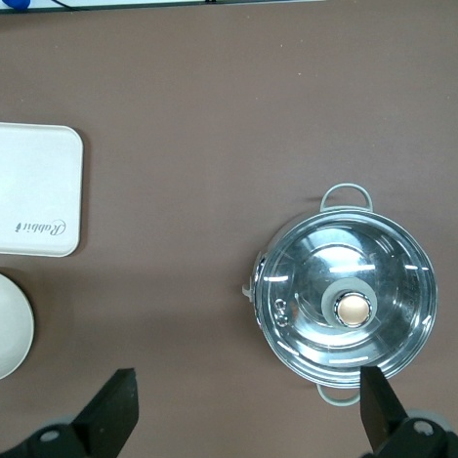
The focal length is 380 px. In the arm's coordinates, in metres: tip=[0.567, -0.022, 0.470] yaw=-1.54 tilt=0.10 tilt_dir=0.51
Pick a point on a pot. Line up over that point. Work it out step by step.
Pot: at (348, 306)
Where the gripper would land: (276, 269)
Offset right in the picture ≈ 0.091 m
Offset up in the picture ≈ -0.037 m
Picture right, in the arm's axes = (cos(yaw), sin(yaw)) = (cos(-1.54), sin(-1.54)) = (0.031, -1.000)
Picture up, in the arm's axes = (-sin(yaw), cos(yaw)) = (1.000, 0.031)
Move = offset right × picture right + offset up × picture up = 0.091 × (0.031, -1.000) + (-0.037) × (1.000, 0.031) = (-0.034, -0.092) m
Target = tip + move = (0.567, -0.022) + (-0.034, -0.092) = (0.533, -0.114) m
Distance to move = √((-0.034)² + (-0.092)²) = 0.098 m
Lined up already (within 0.02 m)? 0.098 ≥ 0.02, so no
